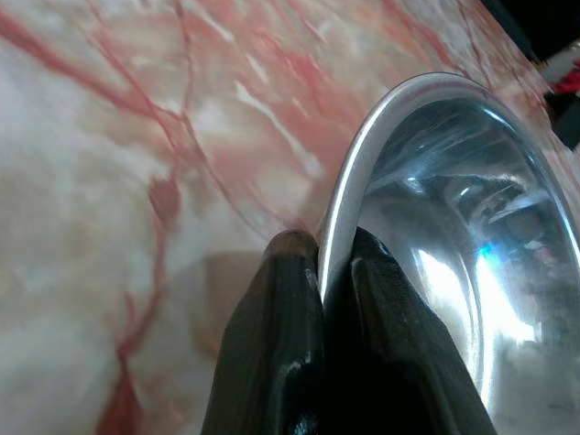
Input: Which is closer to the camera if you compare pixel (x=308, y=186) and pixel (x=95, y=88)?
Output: pixel (x=95, y=88)
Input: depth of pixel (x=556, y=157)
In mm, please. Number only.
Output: 555
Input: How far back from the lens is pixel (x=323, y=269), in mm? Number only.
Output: 74
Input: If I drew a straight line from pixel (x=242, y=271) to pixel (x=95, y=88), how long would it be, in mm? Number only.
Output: 103
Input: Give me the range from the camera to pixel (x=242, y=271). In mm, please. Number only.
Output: 164
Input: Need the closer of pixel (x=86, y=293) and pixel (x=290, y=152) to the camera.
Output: pixel (x=86, y=293)
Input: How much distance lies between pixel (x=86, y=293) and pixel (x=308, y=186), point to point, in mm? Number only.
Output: 125
